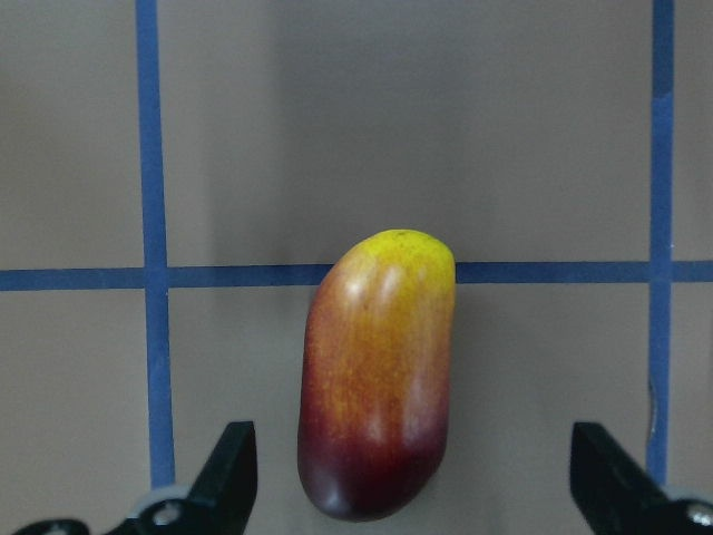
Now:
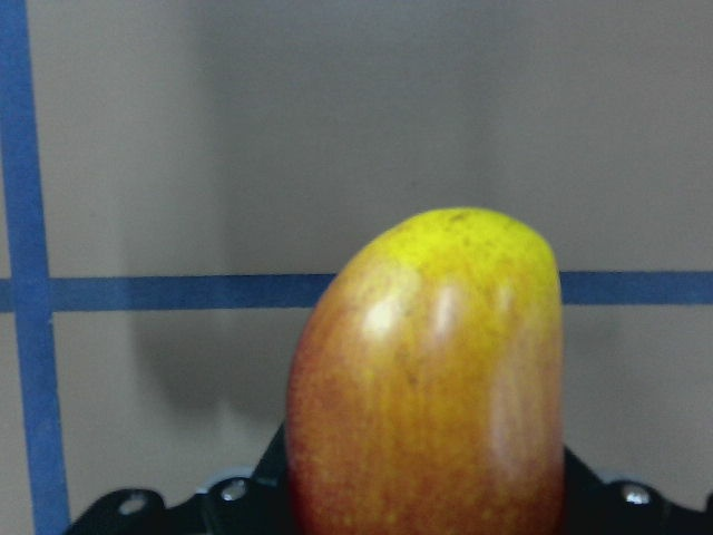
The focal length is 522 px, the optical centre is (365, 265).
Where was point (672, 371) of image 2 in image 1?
[562, 328]
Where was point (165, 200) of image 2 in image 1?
[238, 218]
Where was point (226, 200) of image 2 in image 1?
[275, 218]
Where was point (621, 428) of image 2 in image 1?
[529, 366]
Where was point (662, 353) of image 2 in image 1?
[555, 316]
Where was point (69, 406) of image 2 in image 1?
[175, 348]
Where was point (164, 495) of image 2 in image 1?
[232, 408]
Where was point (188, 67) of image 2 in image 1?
[253, 140]
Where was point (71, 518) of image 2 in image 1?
[173, 421]
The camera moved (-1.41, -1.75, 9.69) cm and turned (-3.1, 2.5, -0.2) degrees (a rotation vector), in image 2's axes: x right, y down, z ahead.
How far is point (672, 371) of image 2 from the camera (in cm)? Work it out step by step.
Same point in image 1: (562, 328)
Lens distortion: small
Corrected for the turn = (562, 328) rotated by (3.1, -2.5, 0.2) degrees = (535, 299)
Shift in x = 535 - 672 = -137 px
Pixels from centre = 535 - 365 = 170 px
Depth = (focal length × move right - pixels from centre × move ahead) / shift = (522 × (-1.41) - 170 × 9.69) / (-137) = (-736.02 - 1647.3) / (-137) = -2383.32 / (-137) = 17.4 cm
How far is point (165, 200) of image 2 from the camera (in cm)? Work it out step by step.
Same point in image 1: (238, 218)
Lens distortion: small
Corrected for the turn = (238, 218) rotated by (3.1, -2.5, 0.2) degrees = (213, 188)
Shift in x = 213 - 165 = 48 px
Pixels from centre = 213 - 365 = -152 px
Depth = (focal length × move right - pixels from centre × move ahead) / shift = (522 × (-1.41) - (-152) × 9.69) / 48 = (-736.02 - (-1472.88)) / 48 = 736.86 / 48 = 15.4 cm
